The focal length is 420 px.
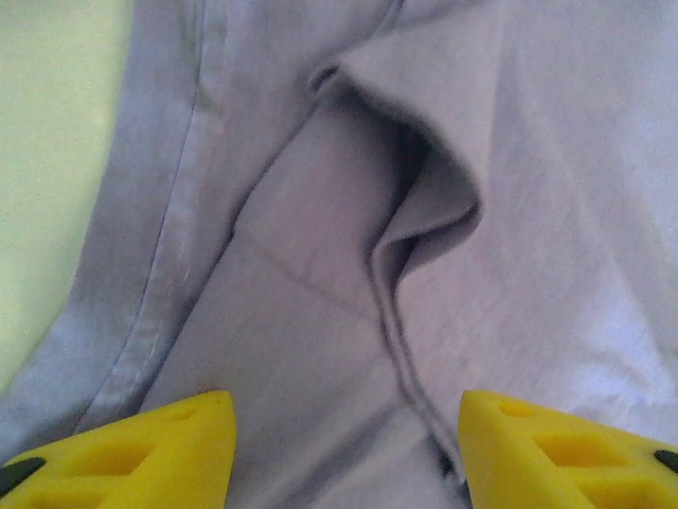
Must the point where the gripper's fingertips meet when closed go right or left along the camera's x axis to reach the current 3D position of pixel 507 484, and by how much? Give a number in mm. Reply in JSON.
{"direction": "right", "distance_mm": 26}

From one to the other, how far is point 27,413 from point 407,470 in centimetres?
10.2

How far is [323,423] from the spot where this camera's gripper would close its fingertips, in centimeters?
2.0

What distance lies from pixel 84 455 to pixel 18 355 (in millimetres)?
31

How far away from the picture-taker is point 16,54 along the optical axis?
79 mm

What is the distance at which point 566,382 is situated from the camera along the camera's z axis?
0.161m

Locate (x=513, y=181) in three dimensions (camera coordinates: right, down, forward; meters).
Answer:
(0.062, -0.026, 0.148)

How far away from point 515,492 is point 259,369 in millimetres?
61

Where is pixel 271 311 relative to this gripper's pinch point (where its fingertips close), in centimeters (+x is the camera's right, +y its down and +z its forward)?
(-1.8, -2.1, 1.0)

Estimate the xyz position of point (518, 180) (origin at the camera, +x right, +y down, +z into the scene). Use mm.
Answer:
(64, -26, 149)

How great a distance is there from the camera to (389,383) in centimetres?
12.0

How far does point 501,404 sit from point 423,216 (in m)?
0.048

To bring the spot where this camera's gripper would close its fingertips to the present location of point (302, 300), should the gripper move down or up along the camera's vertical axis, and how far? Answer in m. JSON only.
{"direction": "up", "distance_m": 0.023}

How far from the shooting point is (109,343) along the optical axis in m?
0.088

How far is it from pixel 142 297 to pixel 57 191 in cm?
2.7

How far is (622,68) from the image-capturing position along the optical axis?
0.184 metres

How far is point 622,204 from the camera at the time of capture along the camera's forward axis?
0.609 feet

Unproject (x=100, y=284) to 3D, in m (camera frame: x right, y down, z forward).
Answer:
(-0.051, 0.007, 0.087)

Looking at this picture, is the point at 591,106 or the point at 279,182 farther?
the point at 591,106

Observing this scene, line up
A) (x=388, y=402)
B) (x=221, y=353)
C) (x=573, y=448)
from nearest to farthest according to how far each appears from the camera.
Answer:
(x=573, y=448) → (x=221, y=353) → (x=388, y=402)

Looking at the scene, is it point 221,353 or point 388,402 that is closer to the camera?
point 221,353

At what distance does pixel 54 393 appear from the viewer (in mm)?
84

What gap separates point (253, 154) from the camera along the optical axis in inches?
4.03

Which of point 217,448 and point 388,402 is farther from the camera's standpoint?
point 388,402

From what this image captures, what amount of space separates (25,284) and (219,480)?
5.5cm

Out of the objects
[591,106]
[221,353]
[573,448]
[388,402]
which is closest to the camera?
[573,448]

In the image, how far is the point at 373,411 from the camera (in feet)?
0.386
